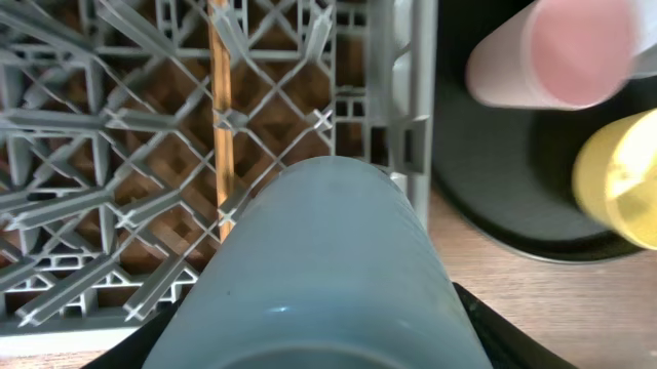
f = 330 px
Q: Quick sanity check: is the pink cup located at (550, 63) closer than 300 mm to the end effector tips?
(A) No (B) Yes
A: B
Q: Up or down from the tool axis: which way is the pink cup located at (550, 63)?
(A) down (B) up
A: B
